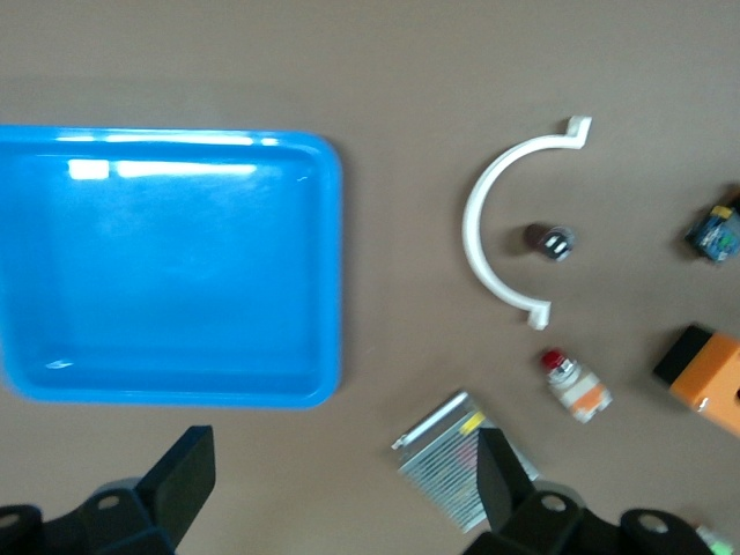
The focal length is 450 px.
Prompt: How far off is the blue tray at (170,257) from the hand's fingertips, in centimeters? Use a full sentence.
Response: From the fingertips, the distance to the blue tray at (170,257) comes to 34.7 centimeters.

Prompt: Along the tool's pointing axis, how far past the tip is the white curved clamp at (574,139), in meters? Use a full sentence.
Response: Along the gripper's pointing direction, the white curved clamp at (574,139) lies ahead of the fingertips by 0.248 meters.

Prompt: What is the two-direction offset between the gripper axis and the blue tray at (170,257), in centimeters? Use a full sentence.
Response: The sideways and vertical offset from the gripper's axis to the blue tray at (170,257) is 19.1 centimeters to the left and 6.3 centimeters up.

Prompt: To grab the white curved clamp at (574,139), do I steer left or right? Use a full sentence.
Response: The white curved clamp at (574,139) is positioned to the gripper's right.

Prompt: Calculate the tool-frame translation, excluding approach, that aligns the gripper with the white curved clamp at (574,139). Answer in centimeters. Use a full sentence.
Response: The sideways and vertical offset from the gripper's axis to the white curved clamp at (574,139) is 18.8 centimeters to the right and 16.9 centimeters up.

